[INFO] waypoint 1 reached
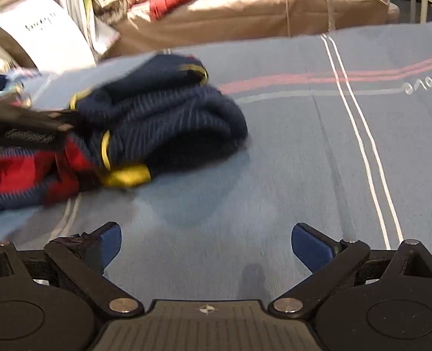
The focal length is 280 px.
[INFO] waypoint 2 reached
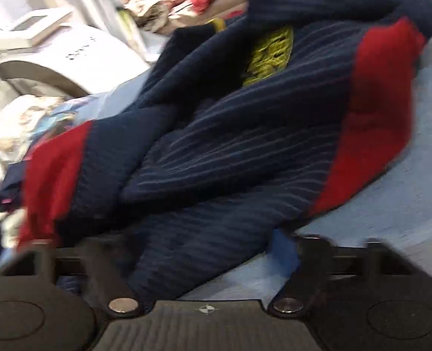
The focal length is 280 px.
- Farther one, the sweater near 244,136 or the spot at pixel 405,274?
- My answer is the sweater near 244,136.
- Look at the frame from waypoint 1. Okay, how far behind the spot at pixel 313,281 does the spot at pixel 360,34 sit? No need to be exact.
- 31 cm behind.
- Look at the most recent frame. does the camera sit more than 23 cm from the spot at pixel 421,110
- no
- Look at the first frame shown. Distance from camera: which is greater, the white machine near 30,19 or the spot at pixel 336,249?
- That would be the white machine near 30,19.
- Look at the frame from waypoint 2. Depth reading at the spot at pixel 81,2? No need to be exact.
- Roughly 96 cm.
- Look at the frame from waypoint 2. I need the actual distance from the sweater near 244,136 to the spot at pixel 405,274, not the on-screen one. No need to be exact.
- Just about 9 cm.
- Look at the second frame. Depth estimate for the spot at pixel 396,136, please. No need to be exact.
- 12 cm from the camera.
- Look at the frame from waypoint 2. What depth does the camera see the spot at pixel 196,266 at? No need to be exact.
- Roughly 12 cm from the viewpoint.
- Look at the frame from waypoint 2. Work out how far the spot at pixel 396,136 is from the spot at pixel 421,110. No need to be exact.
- About 4 cm, straight-line.
